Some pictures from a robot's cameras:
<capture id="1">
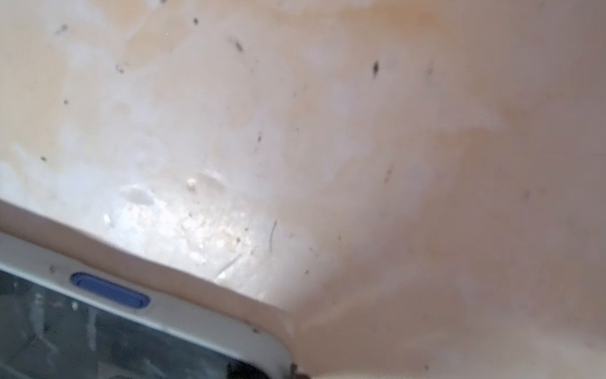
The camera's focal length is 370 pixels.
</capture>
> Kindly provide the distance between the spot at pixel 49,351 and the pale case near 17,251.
2.8 cm.
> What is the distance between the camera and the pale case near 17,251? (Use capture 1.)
9.1 cm.
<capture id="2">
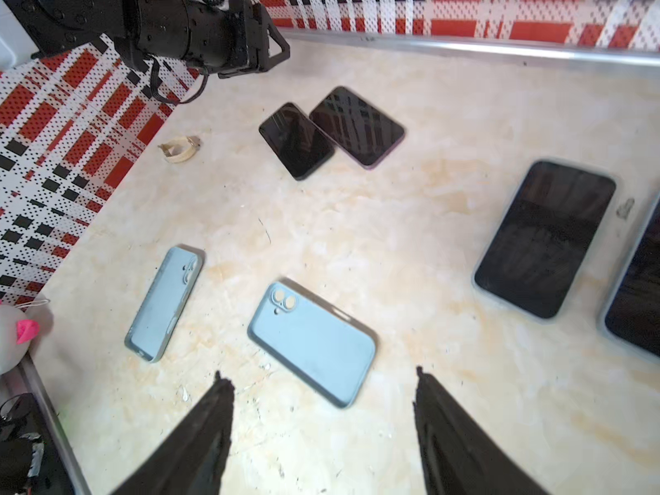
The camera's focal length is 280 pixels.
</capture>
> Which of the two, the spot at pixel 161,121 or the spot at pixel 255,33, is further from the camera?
The spot at pixel 161,121.
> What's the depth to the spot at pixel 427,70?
39.3 cm.
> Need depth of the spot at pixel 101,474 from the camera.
34.6 cm.
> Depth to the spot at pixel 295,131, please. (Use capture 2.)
42.7 cm.
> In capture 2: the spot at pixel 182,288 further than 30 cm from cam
Yes.
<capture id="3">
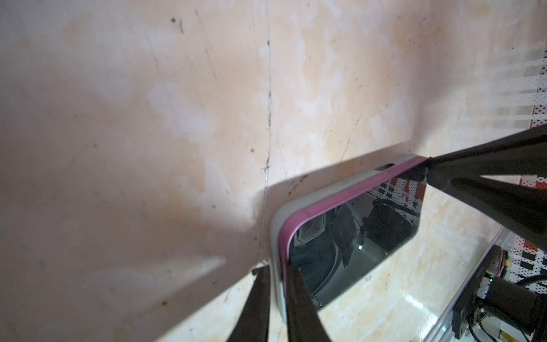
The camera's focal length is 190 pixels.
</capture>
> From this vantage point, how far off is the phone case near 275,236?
9.7 cm.
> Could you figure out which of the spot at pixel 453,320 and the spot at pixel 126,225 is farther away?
The spot at pixel 453,320.
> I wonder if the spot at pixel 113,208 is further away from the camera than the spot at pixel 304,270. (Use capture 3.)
No.
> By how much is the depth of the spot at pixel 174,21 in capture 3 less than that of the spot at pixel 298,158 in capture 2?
33.9 cm.
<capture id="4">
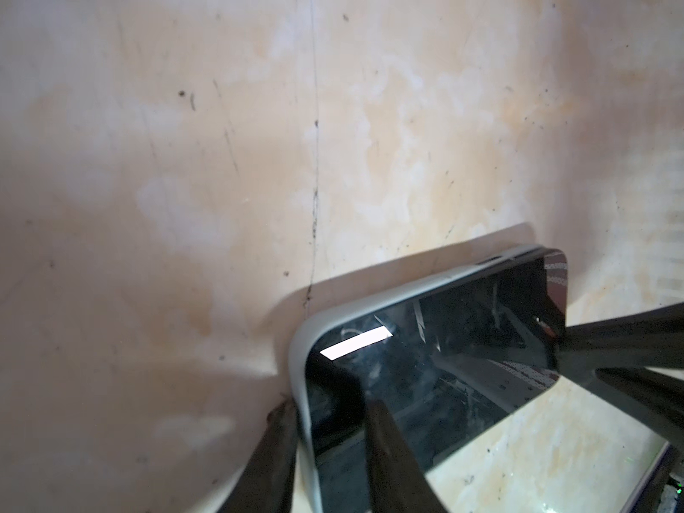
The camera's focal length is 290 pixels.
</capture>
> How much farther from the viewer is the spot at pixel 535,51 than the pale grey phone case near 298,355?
6.0 cm.
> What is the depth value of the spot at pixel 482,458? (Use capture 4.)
16.1 cm.
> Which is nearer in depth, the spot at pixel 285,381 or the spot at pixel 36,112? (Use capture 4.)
The spot at pixel 36,112.
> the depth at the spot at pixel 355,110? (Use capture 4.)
9.8 cm.
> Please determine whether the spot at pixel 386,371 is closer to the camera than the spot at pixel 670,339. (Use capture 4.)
Yes.
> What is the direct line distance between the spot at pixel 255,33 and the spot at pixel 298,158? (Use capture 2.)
14.9 cm.
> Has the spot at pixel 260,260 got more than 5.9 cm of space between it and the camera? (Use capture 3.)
Yes.
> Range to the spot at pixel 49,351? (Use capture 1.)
9.7 cm.
